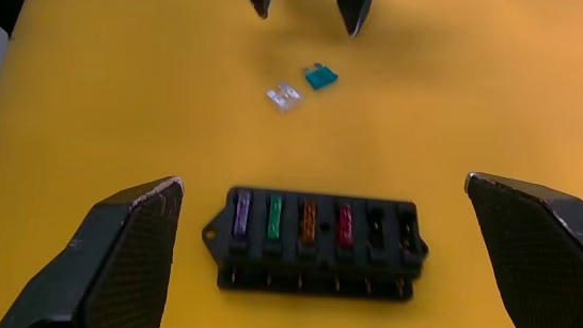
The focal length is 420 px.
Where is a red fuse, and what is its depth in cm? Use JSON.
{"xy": [344, 213], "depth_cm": 19.2}
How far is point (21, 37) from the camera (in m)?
0.253
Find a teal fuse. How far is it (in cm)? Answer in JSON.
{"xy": [274, 202], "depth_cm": 19.2}
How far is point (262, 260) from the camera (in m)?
0.181
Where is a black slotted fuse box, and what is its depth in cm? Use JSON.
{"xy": [286, 241], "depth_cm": 18.6}
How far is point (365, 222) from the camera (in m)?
0.193
